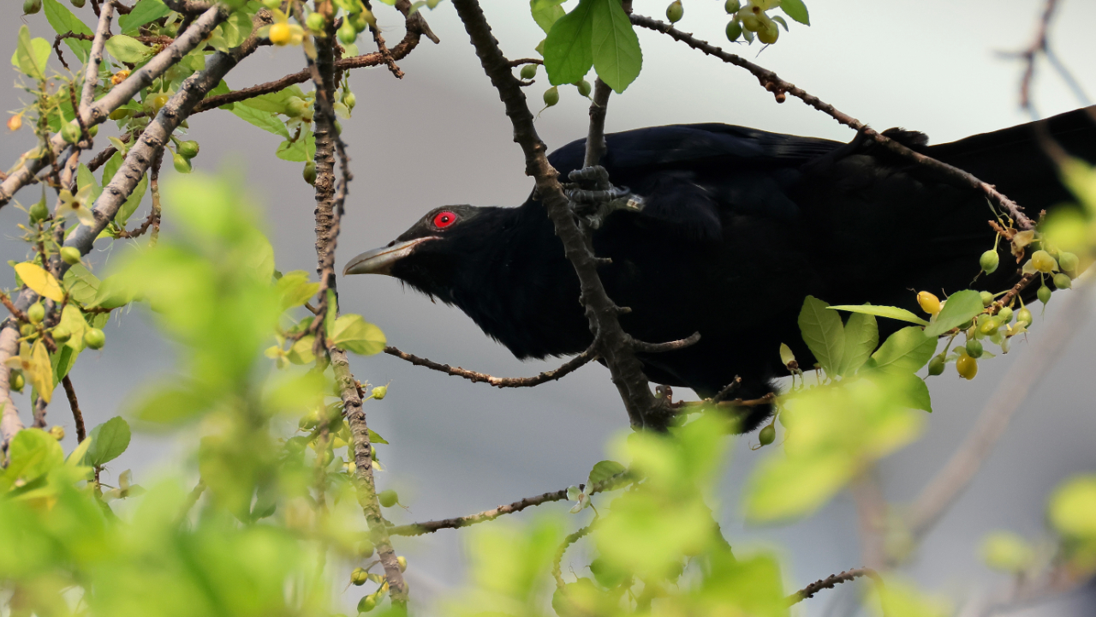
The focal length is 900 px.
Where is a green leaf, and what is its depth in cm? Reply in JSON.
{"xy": [883, 312], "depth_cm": 29.8}
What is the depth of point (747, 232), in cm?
54.6
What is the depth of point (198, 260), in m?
0.172
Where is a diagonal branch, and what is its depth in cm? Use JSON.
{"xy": [838, 116], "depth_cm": 39.4}
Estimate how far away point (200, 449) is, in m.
0.178
